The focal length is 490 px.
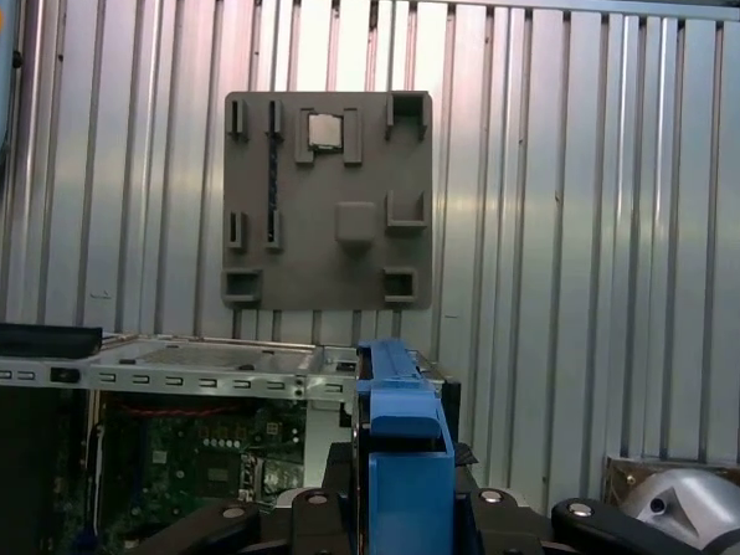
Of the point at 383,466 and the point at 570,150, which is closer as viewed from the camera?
the point at 383,466

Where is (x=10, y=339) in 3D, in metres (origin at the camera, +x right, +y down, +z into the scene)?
(-0.253, 0.044, 0.339)

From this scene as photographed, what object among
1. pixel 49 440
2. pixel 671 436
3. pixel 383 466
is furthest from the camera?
pixel 671 436

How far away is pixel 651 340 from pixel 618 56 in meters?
0.292

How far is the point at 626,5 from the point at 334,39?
301mm

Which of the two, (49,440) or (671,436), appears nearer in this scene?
(49,440)

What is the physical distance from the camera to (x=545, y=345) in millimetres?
493

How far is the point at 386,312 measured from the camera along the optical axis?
49.2 cm

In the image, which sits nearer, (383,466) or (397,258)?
(383,466)

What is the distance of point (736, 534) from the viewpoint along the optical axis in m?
0.408

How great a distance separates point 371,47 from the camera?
0.503 metres

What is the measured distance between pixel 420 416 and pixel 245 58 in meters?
0.473

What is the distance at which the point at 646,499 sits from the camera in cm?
46.5

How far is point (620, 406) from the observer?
0.493 metres

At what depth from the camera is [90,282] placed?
488 millimetres

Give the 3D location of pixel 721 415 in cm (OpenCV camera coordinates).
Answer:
(35.4, 13.9, 49.4)

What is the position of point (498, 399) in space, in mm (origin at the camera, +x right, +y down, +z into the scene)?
(128, 121, 492)

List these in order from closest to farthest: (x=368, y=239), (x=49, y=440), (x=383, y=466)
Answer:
1. (x=383, y=466)
2. (x=368, y=239)
3. (x=49, y=440)

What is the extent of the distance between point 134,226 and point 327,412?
29.7 cm

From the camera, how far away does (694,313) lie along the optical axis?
0.496 m

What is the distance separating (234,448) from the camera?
474 mm

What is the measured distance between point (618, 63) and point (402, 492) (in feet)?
1.739

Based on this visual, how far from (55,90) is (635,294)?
2.055 ft
